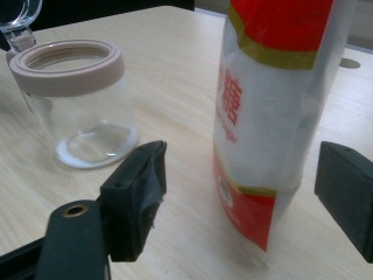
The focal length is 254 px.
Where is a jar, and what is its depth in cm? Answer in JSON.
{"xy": [78, 105], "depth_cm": 19.2}
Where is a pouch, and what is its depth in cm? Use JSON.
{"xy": [268, 117], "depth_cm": 11.3}
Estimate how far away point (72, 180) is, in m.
0.22
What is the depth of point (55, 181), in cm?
22.2
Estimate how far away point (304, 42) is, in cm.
9.1
